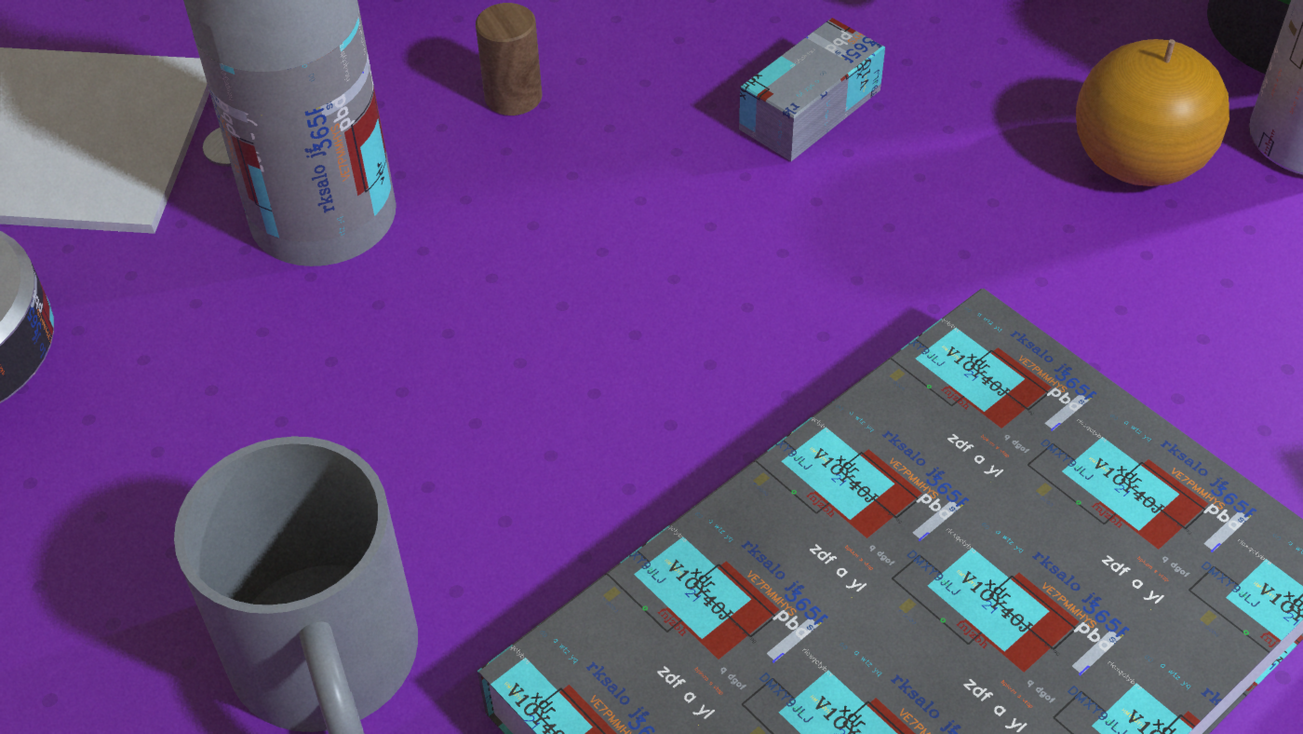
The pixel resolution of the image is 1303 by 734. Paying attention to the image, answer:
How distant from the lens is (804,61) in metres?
0.747

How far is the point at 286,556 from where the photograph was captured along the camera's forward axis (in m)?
0.602

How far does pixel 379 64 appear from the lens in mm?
792

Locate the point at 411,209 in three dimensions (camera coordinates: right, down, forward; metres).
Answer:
(-0.104, -0.068, 0.732)

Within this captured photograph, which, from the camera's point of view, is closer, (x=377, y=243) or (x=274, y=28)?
(x=274, y=28)

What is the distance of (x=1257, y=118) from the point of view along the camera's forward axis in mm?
736

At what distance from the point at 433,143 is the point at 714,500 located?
249mm

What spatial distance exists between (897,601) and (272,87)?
0.298 m

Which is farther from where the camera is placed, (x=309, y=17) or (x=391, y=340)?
(x=391, y=340)

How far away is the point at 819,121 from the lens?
0.745m

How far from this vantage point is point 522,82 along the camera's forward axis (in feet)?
2.472

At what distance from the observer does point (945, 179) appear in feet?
2.420

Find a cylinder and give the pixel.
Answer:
(509, 59)

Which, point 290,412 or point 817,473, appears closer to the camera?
point 817,473

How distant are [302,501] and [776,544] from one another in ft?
0.537

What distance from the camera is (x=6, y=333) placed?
649 millimetres

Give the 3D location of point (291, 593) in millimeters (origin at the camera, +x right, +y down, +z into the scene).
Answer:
(-129, 81, 606)

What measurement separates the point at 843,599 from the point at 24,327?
334mm
